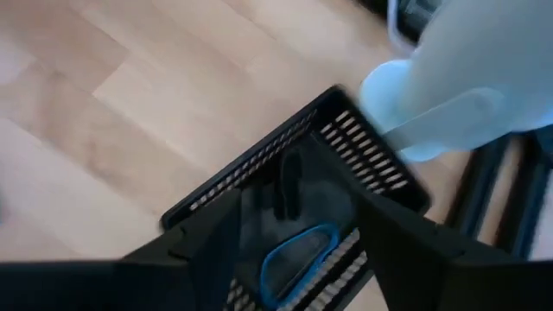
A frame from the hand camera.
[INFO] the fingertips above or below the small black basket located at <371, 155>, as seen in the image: below
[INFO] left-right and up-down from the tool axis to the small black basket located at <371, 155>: 3 inches right; 1 inch down
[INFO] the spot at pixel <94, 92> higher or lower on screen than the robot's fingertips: higher
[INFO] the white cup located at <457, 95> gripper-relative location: 4 inches right; 1 inch up; 3 inches forward
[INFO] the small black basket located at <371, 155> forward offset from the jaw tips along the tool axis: 4 inches
